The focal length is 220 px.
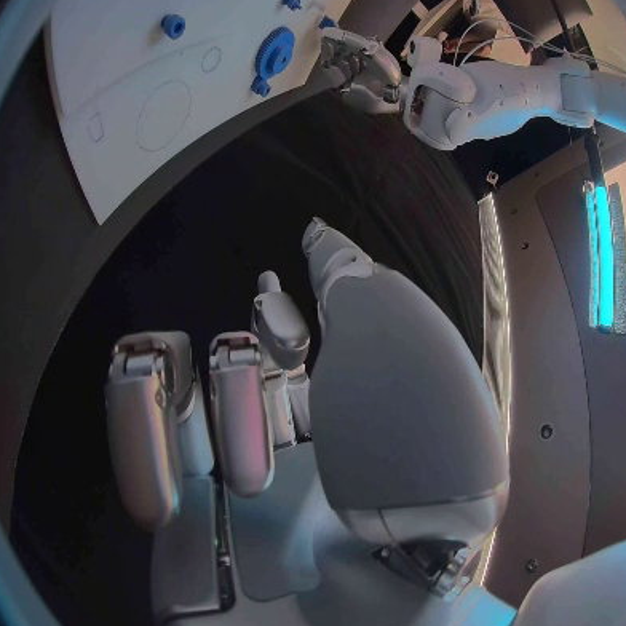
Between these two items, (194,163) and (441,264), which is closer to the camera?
(194,163)

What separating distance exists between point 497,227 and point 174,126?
2931mm

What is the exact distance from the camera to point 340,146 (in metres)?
1.00

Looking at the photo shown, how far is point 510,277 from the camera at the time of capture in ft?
4.76

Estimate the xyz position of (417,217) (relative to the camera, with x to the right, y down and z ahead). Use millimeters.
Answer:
(701, -522, 1299)

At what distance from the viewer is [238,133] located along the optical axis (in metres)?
0.30

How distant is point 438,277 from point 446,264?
209 millimetres

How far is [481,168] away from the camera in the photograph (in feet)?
7.20

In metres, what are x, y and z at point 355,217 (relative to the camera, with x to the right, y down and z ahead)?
(0.195, -0.358, 0.962)

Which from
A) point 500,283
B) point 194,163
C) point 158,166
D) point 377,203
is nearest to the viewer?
point 158,166

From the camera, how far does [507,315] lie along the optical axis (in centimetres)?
132.8

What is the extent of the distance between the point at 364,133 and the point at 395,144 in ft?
1.24

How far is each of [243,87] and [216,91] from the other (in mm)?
49

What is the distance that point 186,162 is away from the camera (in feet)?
0.80

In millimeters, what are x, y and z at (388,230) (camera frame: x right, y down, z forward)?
(409, -362, 1096)

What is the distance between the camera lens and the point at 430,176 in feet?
5.28

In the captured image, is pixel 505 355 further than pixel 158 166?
Yes

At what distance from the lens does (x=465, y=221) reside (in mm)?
1905

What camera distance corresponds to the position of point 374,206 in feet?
3.49

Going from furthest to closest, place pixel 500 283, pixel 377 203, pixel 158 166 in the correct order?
pixel 500 283, pixel 377 203, pixel 158 166

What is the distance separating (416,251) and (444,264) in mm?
383

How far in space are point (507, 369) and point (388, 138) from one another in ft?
5.33
